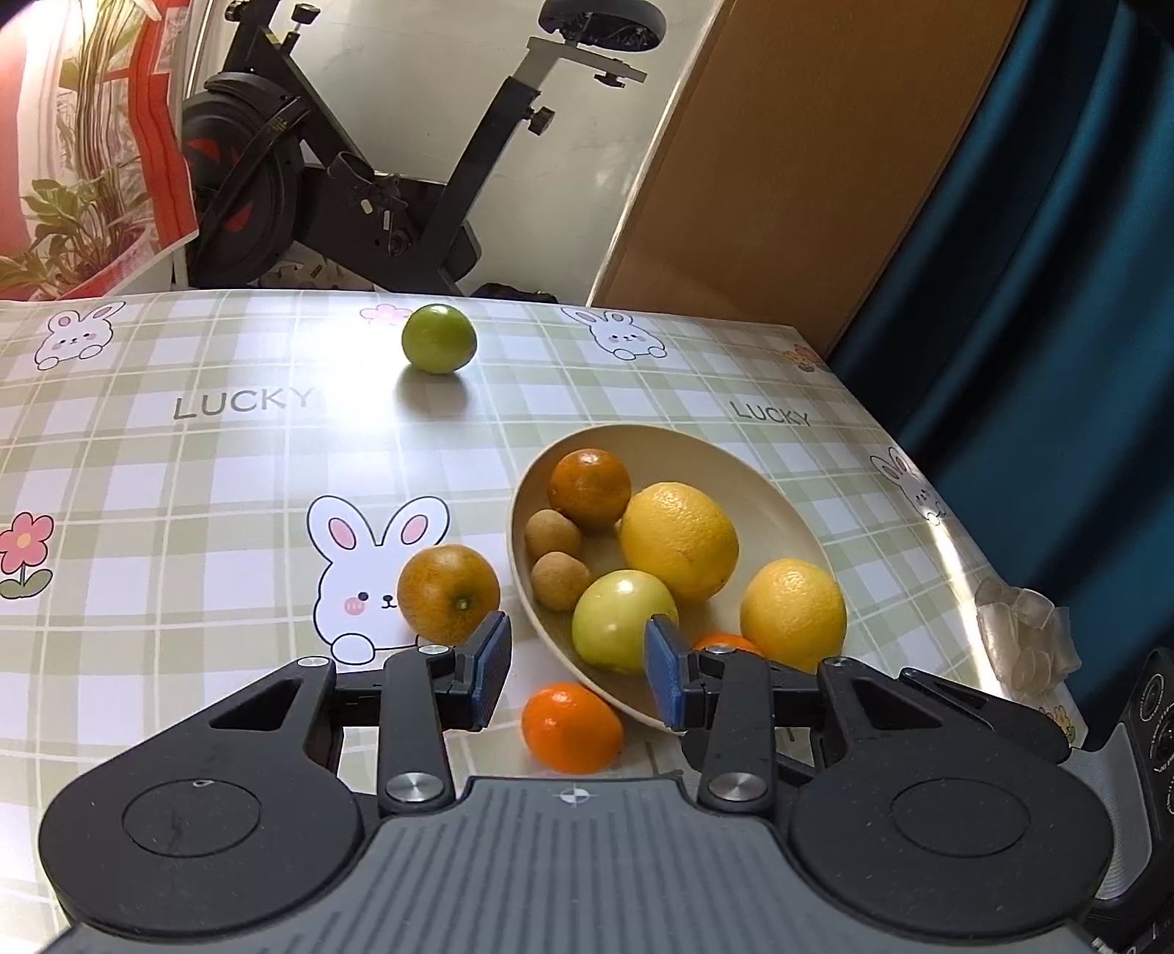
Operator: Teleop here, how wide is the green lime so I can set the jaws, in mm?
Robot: Probably around 49 mm.
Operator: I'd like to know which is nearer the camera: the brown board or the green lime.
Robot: That would be the green lime.
